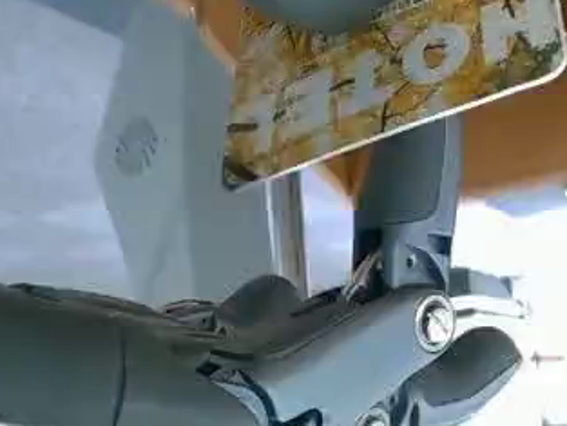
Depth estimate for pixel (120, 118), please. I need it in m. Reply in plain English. The depth of pixel (120, 118) is 1.27m.
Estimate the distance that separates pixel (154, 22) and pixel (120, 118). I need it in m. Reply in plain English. Pixel (154, 22) and pixel (120, 118) are 0.16m apart.
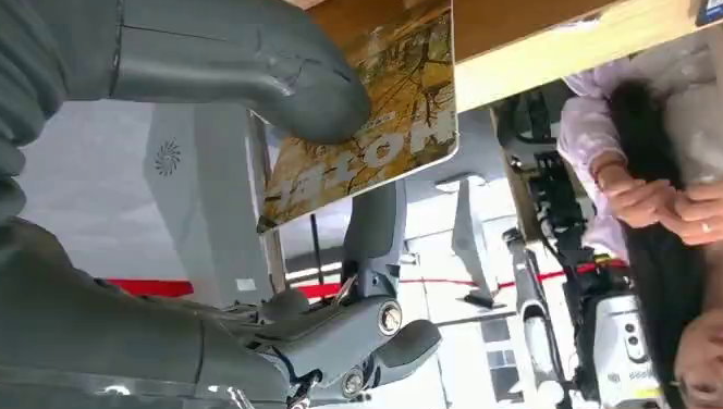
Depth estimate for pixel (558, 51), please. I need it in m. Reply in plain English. The depth of pixel (558, 51) is 0.51m.
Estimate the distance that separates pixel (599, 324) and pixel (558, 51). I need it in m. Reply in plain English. Pixel (599, 324) and pixel (558, 51) are 1.37m apart.
